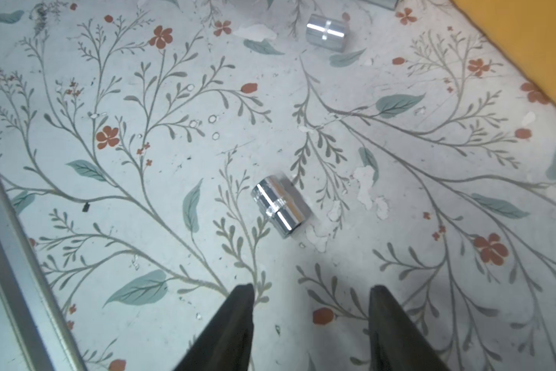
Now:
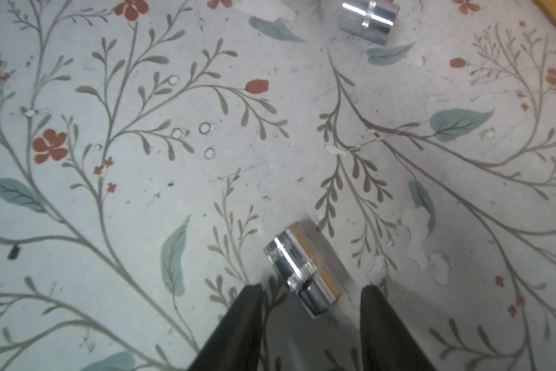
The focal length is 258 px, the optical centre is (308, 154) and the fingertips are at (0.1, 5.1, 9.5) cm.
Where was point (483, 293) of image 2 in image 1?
[413, 224]
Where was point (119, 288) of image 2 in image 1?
[155, 228]
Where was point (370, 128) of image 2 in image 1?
[331, 112]
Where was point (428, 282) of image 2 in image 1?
[372, 218]
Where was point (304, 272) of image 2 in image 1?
[277, 204]
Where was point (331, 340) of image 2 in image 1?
[301, 259]
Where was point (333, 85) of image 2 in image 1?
[304, 83]
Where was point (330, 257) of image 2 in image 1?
[299, 202]
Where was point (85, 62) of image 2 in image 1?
[130, 79]
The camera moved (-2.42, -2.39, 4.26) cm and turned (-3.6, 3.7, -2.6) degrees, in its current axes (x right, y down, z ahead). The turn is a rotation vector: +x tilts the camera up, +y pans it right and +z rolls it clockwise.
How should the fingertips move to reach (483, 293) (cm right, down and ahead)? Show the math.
Match in image 1: (413, 224)
Lens distortion: small
Without the rotation = (413, 224) rotated by (3.6, -3.7, 2.6) degrees = (390, 210)
Shift in x = 390 - 483 = -93 px
Pixels from centre = 390 - 308 = 82 px
Depth = (focal length * move right - pixels from centre * move ahead) / shift = (258 * (-2.42) - 82 * 4.26) / (-93) = (-624.36 - 349.32) / (-93) = -973.68 / (-93) = 10.5 cm
Right of the camera ≈ 7.1 cm
Down from the camera ≈ 5.3 cm
From the fingertips = (right, down, depth) - fingertips = (7.1, 5.3, 10.5) - (0.1, 5.1, 9.5) = (7.0, 0.2, 1.0) cm
If I closed now, would that point be between the fingertips? no
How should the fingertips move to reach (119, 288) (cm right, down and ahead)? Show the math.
Match in image 1: (155, 228)
Lens distortion: small
Without the rotation = (155, 228) rotated by (3.6, -3.7, 2.6) degrees = (131, 206)
Shift in y = 206 - 288 = -82 px
Pixels from centre = 206 - 154 = 52 px
Depth = (focal length * move down - pixels from centre * move ahead) / shift = (258 * (-2.39) - 52 * 4.26) / (-82) = (-616.62 - 221.52) / (-82) = -838.14 / (-82) = 10.2 cm
Right of the camera ≈ -7.5 cm
Down from the camera ≈ 5.0 cm
From the fingertips = (right, down, depth) - fingertips = (-7.5, 5.0, 10.2) - (0.1, 5.1, 9.5) = (-7.6, -0.1, 0.7) cm
If I closed now, would that point be between the fingertips? no
